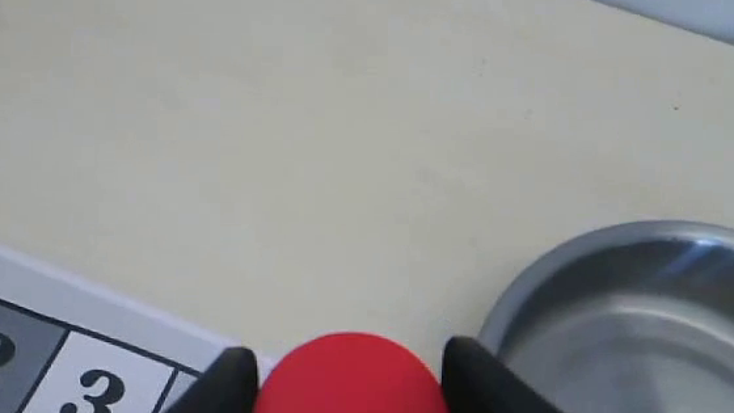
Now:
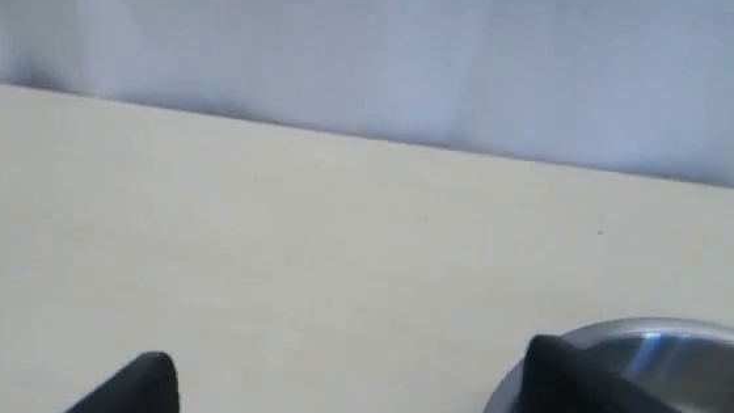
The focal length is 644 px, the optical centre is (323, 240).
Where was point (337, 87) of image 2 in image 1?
out of view
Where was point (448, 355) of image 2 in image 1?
[480, 220]
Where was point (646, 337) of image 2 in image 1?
[697, 244]
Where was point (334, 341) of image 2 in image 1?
[364, 186]
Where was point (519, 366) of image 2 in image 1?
[549, 256]
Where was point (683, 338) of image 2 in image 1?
out of view
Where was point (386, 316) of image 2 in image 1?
[423, 167]
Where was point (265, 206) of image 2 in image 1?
[314, 16]
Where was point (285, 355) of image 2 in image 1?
[310, 193]
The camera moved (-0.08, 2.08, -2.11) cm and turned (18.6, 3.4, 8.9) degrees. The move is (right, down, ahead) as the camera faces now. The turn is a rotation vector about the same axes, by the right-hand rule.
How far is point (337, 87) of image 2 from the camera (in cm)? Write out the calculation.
Same point in image 1: out of view, so can't triangulate
Depth ≈ 42.6 cm
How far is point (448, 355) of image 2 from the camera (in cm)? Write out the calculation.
Same point in image 1: (480, 220)
Lens distortion: small
Without the rotation = (480, 220) rotated by (-18.6, -3.4, -8.9) degrees = (457, 410)
Disparity in y = 410 − 355 = 55 px
Pixels from centre = 410 − 240 = 170 px
Depth = (focal length × move down − pixels from centre × move ahead) ÷ disparity = (644 × 2.08 − 170 × (-2.11)) ÷ 55 = (1339.52 − (-358.7)) ÷ 55 = 1698.22 ÷ 55 = 30.9 cm
